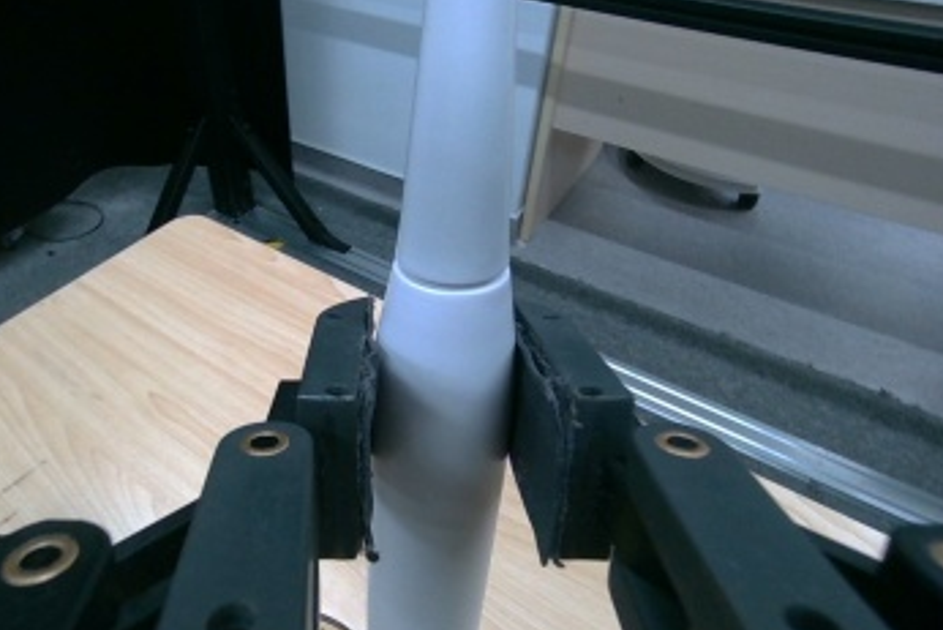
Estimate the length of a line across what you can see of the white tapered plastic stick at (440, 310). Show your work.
Actual size ≈ 1.8 cm
Endpoints: (386, 308), (511, 314)
Apparent size = √((511 − 386)² + (314 − 308)²) = 125 px
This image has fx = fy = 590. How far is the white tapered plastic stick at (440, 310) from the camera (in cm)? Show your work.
Distance from the camera = focal length × actual size / apparent size = 590 × 1.8 / 125 = 8.5 cm
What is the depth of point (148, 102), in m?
1.62
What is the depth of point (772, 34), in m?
0.66
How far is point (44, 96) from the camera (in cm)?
138.4
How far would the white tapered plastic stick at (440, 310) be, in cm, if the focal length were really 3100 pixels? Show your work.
Distance from the camera = focal length × actual size / apparent size = 3100 × 1.8 / 125 = 44.6 cm
